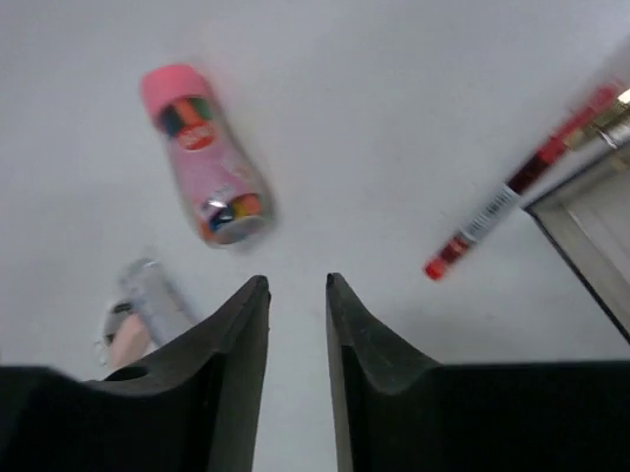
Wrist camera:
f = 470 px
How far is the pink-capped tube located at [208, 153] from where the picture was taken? 282 mm
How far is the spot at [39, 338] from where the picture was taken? 519 mm
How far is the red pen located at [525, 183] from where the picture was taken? 204 mm
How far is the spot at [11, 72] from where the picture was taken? 513 mm
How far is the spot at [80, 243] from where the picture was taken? 447 mm
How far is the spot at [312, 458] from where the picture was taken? 297 mm
